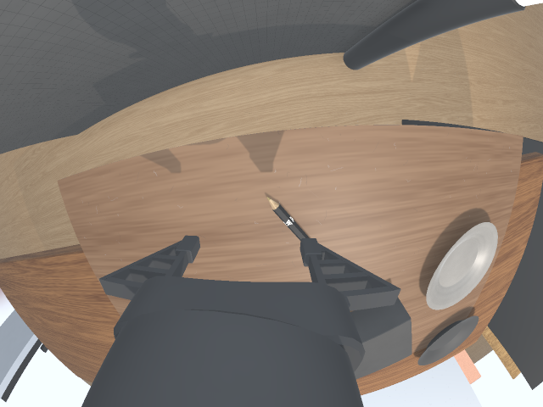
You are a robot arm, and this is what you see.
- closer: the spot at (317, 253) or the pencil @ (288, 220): The spot at (317, 253).
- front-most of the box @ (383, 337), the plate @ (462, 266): The box.
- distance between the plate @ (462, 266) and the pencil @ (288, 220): 0.265 m.
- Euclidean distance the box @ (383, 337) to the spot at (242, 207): 0.203 m.
